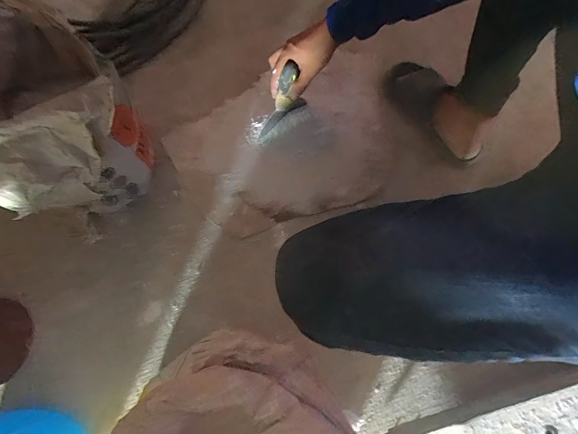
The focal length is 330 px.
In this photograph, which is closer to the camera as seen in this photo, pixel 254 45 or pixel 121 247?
pixel 121 247

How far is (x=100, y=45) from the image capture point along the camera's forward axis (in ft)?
2.426

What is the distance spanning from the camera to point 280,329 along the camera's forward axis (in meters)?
0.618

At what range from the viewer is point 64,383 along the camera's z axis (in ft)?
1.916

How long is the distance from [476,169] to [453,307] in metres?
0.549

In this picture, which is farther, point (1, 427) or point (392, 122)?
point (392, 122)

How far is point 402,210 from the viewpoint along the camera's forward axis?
1.223 ft

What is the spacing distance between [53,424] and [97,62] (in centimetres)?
57.8

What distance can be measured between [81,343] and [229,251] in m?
0.315

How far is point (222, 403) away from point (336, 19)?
0.529m

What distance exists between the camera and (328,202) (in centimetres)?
68.9

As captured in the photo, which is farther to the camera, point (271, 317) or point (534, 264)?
point (271, 317)

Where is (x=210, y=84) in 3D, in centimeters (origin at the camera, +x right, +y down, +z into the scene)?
(-21.4, -36.0, 89.2)

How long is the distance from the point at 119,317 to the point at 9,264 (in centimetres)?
24.9

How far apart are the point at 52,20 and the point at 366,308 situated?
0.568 m

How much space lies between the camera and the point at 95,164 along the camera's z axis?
47.9 centimetres

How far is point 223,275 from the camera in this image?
2.079ft

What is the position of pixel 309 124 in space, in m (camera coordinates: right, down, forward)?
(0.043, -0.195, 0.693)

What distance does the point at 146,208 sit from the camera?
673 millimetres

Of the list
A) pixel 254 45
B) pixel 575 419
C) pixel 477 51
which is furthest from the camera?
pixel 254 45

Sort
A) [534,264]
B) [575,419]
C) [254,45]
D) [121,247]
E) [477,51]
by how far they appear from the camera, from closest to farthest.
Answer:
[534,264] < [575,419] < [477,51] < [121,247] < [254,45]

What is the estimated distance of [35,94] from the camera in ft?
1.798

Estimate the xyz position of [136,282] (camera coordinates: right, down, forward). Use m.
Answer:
(-0.297, 0.128, 0.642)
